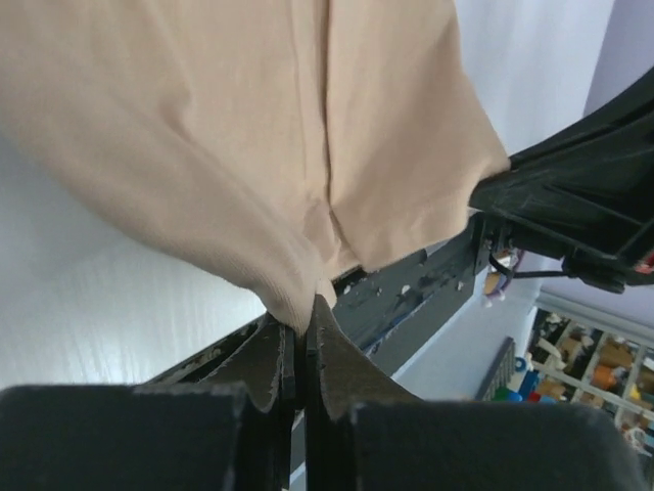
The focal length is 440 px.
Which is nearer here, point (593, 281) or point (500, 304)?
point (593, 281)

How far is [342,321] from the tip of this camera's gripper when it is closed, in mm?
147

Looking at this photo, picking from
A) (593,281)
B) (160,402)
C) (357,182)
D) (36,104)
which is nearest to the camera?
(160,402)

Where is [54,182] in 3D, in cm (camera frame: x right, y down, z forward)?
(-8.1, -1.9, 12.7)

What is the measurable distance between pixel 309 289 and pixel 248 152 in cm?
7.5

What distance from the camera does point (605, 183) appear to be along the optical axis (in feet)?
0.715

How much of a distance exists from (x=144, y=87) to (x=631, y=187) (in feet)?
0.715

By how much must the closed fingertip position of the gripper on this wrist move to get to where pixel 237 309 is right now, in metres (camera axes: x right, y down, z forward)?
(-0.034, 0.012, 0.060)

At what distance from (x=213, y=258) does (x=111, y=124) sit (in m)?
0.048

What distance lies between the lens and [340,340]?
0.101 meters

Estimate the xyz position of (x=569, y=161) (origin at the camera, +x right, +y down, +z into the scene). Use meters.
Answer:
(0.113, -0.039, 0.212)

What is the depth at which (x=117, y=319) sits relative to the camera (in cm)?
15.8

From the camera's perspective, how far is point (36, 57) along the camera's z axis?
109 mm

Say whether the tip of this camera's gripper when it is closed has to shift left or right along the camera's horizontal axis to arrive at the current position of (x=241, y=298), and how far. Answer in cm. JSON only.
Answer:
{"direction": "left", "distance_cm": 3.2}

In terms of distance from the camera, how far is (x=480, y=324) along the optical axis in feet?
1.879

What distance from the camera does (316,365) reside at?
86 mm

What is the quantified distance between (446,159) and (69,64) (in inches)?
6.64

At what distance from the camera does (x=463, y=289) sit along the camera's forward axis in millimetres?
461

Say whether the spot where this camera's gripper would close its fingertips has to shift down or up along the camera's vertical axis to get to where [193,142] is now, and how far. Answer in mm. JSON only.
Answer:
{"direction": "up", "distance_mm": 54}

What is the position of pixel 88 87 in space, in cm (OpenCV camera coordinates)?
(-6.7, -4.4, 11.9)

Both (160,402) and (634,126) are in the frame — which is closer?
(160,402)

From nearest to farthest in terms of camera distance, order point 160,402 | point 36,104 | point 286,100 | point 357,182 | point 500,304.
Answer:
point 160,402, point 36,104, point 286,100, point 357,182, point 500,304

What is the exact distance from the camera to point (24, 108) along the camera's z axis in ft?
0.357

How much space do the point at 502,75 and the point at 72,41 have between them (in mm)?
339

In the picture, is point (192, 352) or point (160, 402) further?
point (192, 352)

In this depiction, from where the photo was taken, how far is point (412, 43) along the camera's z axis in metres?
0.229

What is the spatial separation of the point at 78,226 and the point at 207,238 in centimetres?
4.4
